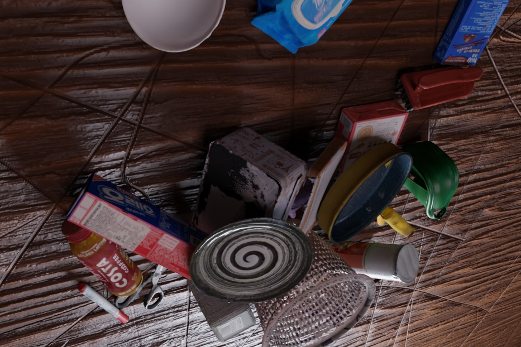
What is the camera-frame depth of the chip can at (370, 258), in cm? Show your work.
Opposite edges: (322, 240), (414, 246)
Real size across the view ≈ 17.9 cm
Size in the image = √((414 − 322)² + (246 − 240)²) = 92 px
Focal length ≈ 510 px
Depth = focal length × real size / size in the image = 510 × 17.9 / 92 = 99.2 cm
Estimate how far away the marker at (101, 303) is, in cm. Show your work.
Opposite edges: (78, 283), (127, 322)
Real size across the view ≈ 10.8 cm
Size in the image = √((127 − 78)² + (322 − 283)²) = 63 px
Depth = focal length × real size / size in the image = 510 × 10.8 / 63 = 87.4 cm
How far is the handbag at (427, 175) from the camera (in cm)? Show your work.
Opposite edges: (431, 141), (431, 219)
Real size across the view ≈ 14.8 cm
Size in the image = 219 − 141 = 78 px
Depth = focal length × real size / size in the image = 510 × 14.8 / 78 = 96.8 cm
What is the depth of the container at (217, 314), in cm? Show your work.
Opposite edges: (189, 279), (222, 342)
Real size across the view ≈ 13.3 cm
Size in the image = √((222 − 189)² + (342 − 279)²) = 71 px
Depth = focal length × real size / size in the image = 510 × 13.3 / 71 = 95.5 cm
